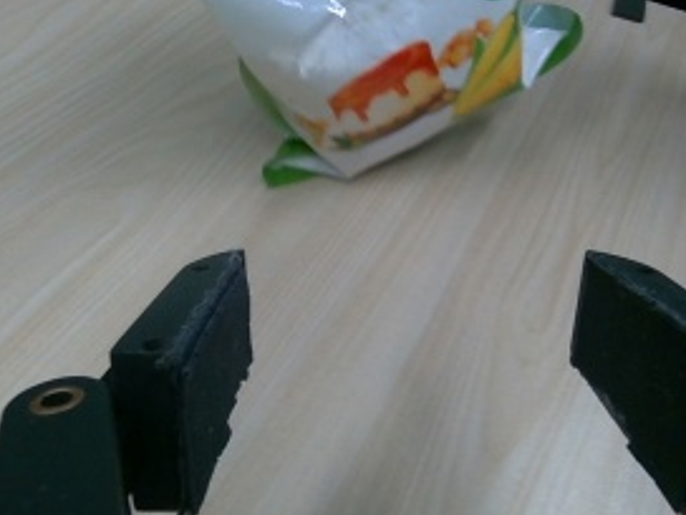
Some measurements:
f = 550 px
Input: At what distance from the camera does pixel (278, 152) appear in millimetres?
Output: 243
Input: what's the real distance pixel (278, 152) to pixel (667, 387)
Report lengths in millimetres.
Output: 195
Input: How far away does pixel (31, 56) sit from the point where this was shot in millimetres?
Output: 281
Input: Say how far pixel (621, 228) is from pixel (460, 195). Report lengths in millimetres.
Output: 70
